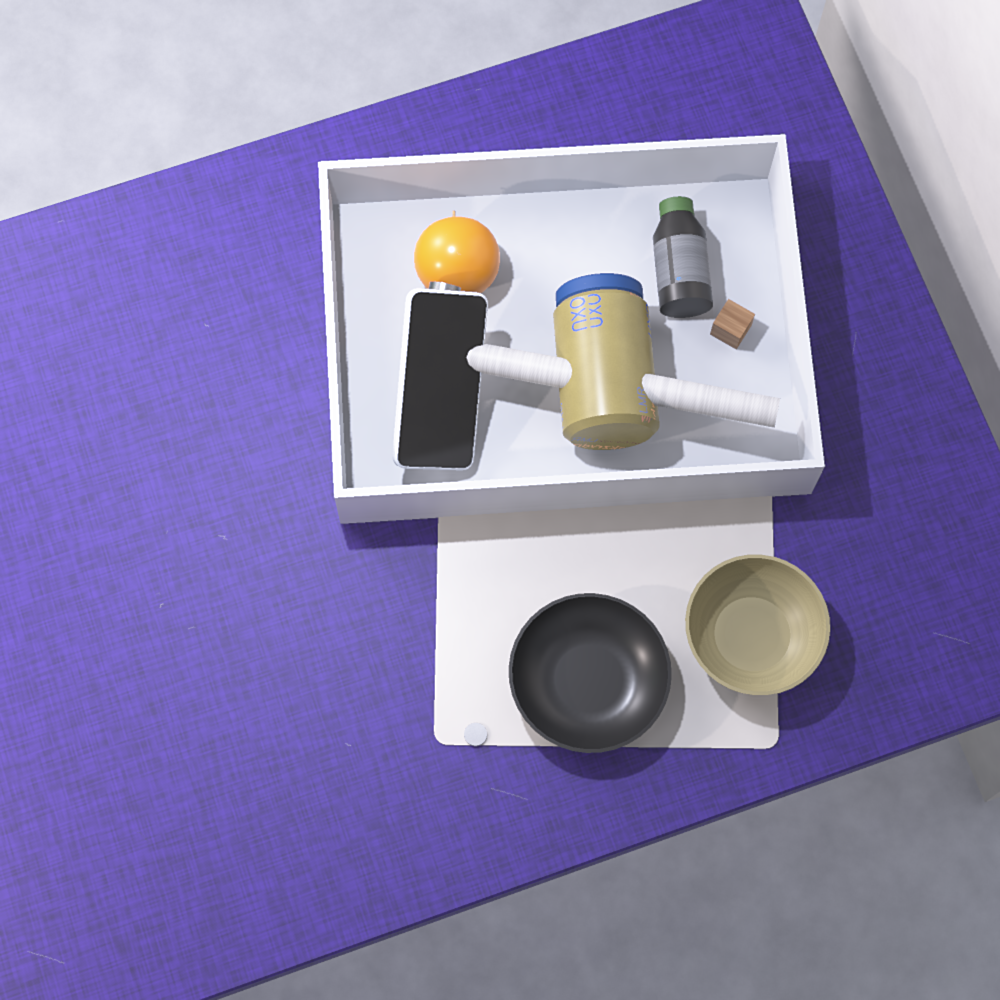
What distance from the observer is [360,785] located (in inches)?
68.85

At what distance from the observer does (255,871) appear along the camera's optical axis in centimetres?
172.8

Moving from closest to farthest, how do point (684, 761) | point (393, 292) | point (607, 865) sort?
point (684, 761)
point (393, 292)
point (607, 865)

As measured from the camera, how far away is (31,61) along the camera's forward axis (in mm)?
2719

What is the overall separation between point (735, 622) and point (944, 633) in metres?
0.175

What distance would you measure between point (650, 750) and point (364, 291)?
470mm

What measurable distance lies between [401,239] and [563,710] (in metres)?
0.443

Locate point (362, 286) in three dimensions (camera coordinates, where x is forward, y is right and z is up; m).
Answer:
(1.875, -0.120, 0.186)

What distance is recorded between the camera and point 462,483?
1.747 m

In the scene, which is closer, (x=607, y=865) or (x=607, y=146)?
(x=607, y=146)

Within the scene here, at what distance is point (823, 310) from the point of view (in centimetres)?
187.4

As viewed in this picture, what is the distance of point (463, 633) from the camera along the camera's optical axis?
1785 mm

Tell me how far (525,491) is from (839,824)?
85.8 cm

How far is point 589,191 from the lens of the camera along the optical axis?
74.92 inches

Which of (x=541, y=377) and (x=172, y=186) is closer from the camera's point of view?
(x=541, y=377)

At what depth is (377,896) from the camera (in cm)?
172.2

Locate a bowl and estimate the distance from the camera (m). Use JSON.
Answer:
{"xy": [757, 624], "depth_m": 1.785}

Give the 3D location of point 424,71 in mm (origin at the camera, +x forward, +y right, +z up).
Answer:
(2719, -96, 542)

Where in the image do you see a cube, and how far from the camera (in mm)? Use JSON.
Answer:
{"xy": [732, 324], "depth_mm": 1838}
